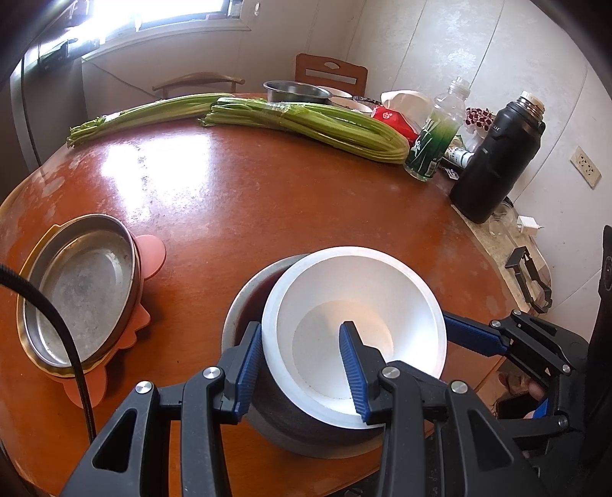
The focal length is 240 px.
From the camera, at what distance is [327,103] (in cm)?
43.9

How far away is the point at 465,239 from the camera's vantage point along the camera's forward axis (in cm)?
33.0

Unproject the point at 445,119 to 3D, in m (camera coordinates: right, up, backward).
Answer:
(0.248, 0.259, -0.294)

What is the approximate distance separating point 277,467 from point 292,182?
0.32 meters

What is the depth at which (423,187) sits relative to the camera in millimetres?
390

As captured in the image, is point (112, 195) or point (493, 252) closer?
point (112, 195)

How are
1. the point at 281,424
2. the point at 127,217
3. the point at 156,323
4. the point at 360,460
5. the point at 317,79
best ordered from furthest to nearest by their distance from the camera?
the point at 317,79
the point at 127,217
the point at 156,323
the point at 360,460
the point at 281,424

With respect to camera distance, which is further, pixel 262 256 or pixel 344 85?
pixel 344 85

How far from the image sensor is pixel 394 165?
0.41 meters

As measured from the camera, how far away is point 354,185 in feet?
1.09

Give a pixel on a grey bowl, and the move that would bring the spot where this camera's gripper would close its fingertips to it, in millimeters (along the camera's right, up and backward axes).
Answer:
[244,306], offset (-38, 10, -15)

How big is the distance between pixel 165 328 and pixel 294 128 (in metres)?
0.38

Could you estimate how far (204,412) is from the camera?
0.06 m

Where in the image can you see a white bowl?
(360, 323)

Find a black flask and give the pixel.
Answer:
(497, 159)

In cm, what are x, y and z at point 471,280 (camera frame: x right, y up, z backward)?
(24.1, -1.9, -27.5)

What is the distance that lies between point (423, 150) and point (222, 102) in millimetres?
404

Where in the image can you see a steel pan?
[80,282]

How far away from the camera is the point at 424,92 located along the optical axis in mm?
716

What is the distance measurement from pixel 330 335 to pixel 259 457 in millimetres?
107

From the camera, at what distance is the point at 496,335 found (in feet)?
0.33
